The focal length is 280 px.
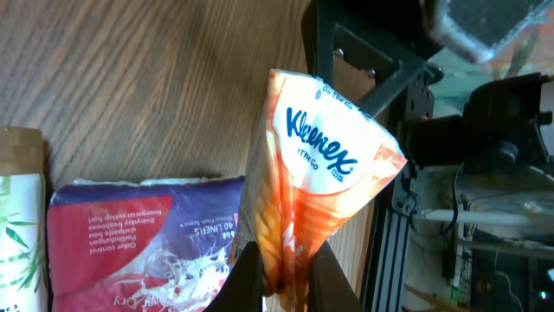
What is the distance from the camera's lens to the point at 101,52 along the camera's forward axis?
0.21 metres

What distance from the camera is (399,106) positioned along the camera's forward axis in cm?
39.3

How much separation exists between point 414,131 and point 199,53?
0.29 meters

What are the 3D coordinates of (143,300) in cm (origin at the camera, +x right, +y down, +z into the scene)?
(-7.5, 8.0, 15.5)

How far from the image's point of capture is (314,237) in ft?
0.26

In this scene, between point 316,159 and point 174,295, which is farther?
point 174,295

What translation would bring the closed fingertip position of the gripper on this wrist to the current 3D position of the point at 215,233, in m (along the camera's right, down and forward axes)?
(-0.040, 0.017, 0.092)

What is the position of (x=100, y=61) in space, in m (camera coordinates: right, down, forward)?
(-0.133, -0.071, 0.209)

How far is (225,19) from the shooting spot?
0.27m

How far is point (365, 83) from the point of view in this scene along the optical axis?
0.38 m

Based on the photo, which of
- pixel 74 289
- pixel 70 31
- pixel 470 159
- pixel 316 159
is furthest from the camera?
pixel 470 159

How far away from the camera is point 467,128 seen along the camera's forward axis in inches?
12.15

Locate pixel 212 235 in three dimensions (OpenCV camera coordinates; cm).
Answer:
(-4.3, 5.2, 18.5)

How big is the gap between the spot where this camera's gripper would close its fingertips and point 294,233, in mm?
18

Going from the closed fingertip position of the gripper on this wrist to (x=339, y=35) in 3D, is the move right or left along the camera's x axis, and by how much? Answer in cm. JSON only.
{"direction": "right", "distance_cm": 3.1}

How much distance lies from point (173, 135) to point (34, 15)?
120 millimetres

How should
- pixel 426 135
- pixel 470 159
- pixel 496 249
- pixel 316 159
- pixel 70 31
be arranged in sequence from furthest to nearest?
pixel 496 249, pixel 426 135, pixel 470 159, pixel 70 31, pixel 316 159

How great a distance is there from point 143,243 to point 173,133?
0.331 ft

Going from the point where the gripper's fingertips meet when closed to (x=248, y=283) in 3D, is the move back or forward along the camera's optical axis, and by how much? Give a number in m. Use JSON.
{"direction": "back", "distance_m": 0.027}

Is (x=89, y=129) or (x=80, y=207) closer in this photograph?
(x=80, y=207)

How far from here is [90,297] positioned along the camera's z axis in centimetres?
14.8

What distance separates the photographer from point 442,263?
90.83 inches

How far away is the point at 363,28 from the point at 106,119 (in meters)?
0.19

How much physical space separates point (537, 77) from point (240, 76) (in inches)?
11.33

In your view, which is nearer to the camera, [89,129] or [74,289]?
[74,289]

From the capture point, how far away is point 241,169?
0.27 m

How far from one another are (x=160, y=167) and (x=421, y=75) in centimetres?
39.1
